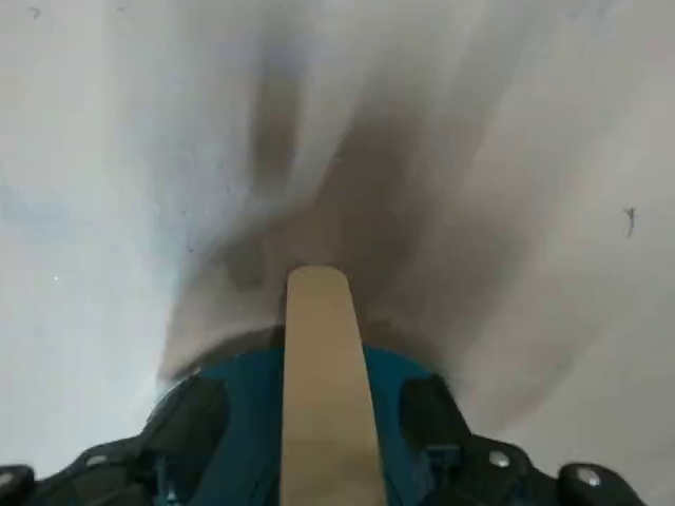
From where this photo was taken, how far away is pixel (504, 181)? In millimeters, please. 200 mm
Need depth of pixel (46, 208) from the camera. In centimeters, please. 18.6 cm
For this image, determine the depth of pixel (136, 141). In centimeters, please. 17.2 cm
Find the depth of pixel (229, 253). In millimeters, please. 210 mm
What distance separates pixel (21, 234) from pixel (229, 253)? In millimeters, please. 97 mm
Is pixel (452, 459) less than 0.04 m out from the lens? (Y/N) N
